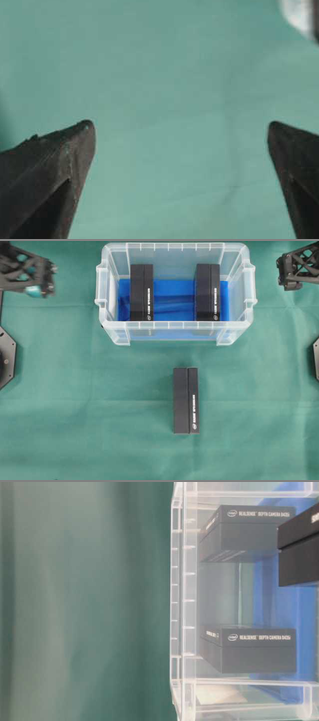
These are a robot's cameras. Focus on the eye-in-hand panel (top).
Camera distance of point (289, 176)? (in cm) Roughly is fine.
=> Depth: 14 cm.
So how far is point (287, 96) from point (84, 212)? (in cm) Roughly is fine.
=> roughly 20 cm
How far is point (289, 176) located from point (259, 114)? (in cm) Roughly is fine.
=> About 29 cm.
